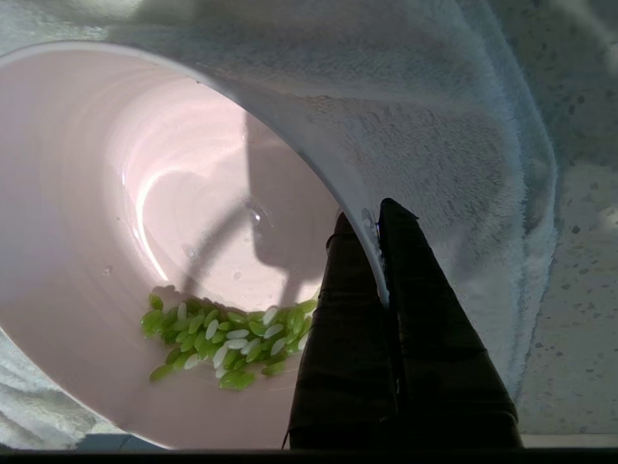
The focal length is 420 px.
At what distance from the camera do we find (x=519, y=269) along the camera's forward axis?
0.512 feet

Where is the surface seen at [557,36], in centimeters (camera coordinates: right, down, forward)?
(7.5, -5.9, 11.9)

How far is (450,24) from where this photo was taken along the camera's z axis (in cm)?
12.5

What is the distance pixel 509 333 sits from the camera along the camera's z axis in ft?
0.551

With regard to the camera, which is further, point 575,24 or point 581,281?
point 581,281

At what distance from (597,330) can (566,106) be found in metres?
0.097

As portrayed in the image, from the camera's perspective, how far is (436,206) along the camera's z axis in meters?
0.156

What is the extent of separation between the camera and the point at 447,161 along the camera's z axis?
14.5 cm

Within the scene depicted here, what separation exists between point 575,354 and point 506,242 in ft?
0.223

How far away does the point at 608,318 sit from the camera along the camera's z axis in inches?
6.27

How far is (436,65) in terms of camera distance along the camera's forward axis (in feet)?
0.428

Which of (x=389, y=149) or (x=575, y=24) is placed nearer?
(x=575, y=24)

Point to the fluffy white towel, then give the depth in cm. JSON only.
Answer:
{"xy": [447, 129], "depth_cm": 13.9}

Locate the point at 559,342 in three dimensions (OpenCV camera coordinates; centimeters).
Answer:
(10.9, 4.8, 17.2)

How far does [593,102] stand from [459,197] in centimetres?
5.2

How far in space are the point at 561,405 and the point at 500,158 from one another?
0.131m

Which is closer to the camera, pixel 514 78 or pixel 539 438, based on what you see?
pixel 514 78

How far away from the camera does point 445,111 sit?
0.136 metres
